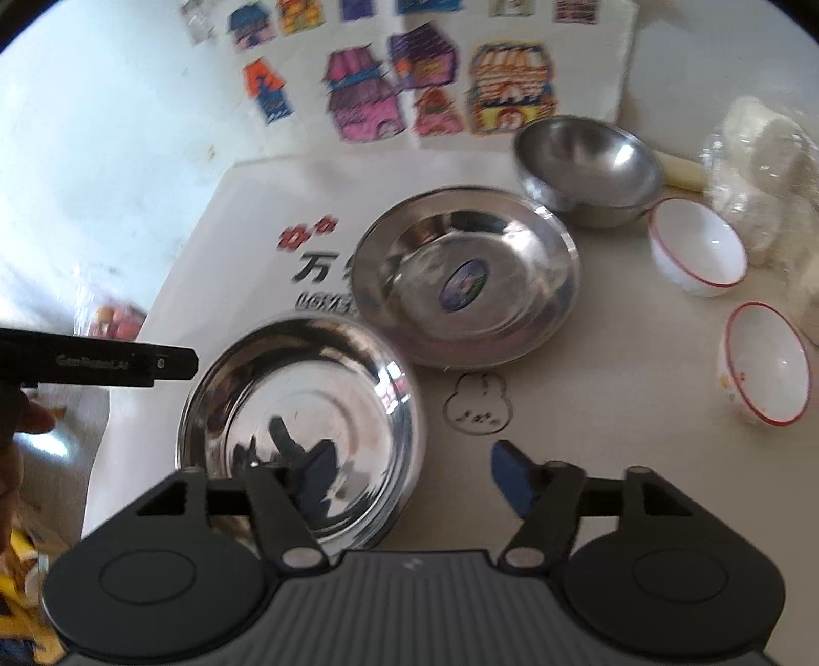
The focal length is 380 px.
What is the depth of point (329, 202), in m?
0.332
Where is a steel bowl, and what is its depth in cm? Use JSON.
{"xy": [587, 169], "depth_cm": 26.7}
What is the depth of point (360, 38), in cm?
24.6
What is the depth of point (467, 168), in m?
0.326
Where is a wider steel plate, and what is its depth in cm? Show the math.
Position in the image: (467, 276)
Opposite edges: (351, 277), (580, 277)
Apparent size = 580 − 351 = 229 px
Physical size ≈ 15.6 cm
Distance = focal length × physical size ÷ apparent size = 380 × 15.6 ÷ 229 = 25.9 cm
